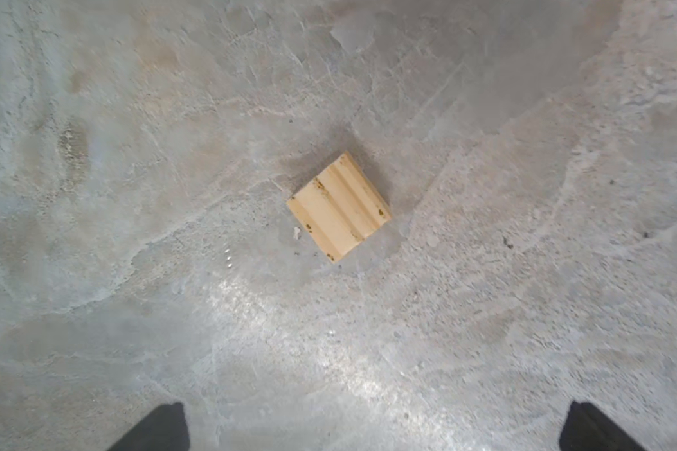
Are my fingertips within 0.21 m of the natural wood block?
1: No 2: Yes

2: Yes

